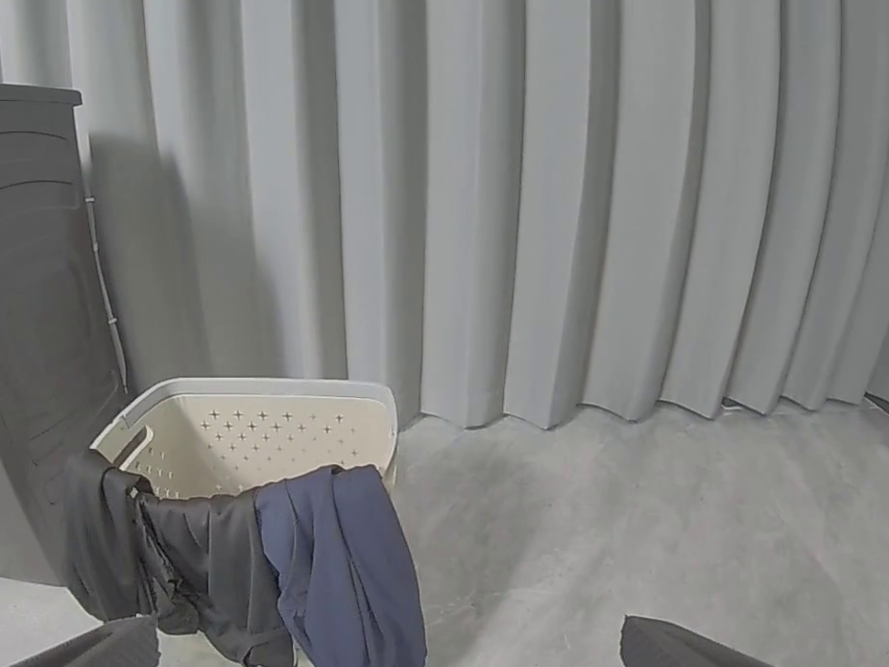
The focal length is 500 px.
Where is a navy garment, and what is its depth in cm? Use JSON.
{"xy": [335, 549], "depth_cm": 47.8}
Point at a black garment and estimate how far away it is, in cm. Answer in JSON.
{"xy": [188, 564], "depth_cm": 54.2}
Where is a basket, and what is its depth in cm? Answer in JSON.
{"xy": [201, 435], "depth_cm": 77.9}
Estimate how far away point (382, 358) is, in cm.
114.7
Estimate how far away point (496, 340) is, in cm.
115.8
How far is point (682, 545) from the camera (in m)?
0.83
